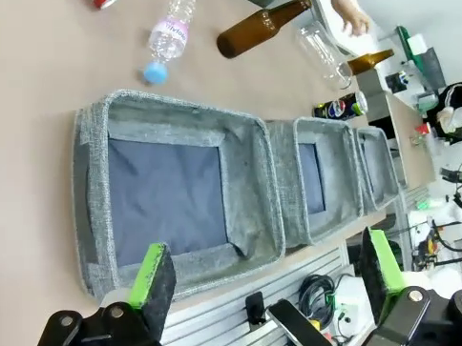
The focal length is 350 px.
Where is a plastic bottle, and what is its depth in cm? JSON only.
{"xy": [168, 39], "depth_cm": 48.2}
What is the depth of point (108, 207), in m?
0.317
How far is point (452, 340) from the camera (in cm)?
7.3
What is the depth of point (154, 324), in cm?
10.4
